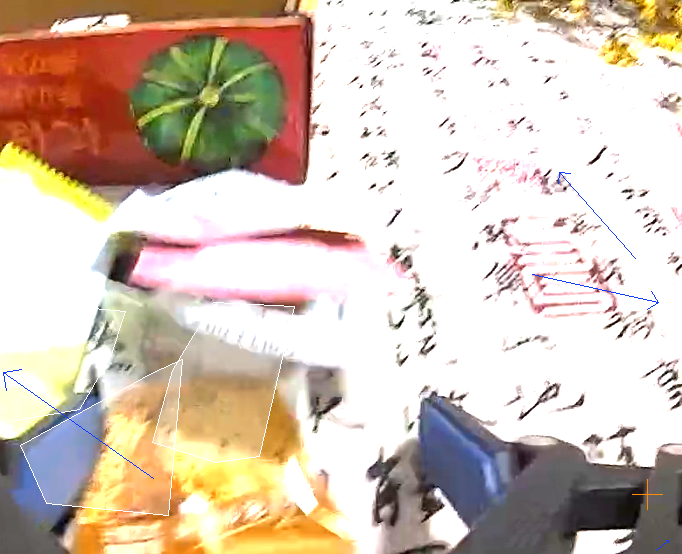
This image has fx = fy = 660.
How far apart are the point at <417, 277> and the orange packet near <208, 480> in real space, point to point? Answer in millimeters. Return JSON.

{"estimate_mm": 110}

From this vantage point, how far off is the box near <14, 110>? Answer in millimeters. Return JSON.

{"estimate_mm": 232}

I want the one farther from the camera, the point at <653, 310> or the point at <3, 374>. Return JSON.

{"estimate": "point at <653, 310>"}

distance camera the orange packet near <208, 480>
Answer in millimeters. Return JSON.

{"estimate_mm": 138}

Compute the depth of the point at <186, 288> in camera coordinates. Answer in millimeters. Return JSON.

{"estimate_mm": 159}

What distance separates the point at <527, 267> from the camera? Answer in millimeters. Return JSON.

{"estimate_mm": 227}

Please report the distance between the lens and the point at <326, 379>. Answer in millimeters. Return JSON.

{"estimate_mm": 186}

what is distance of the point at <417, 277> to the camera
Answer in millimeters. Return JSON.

{"estimate_mm": 222}

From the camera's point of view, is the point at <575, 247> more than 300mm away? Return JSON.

{"estimate": false}

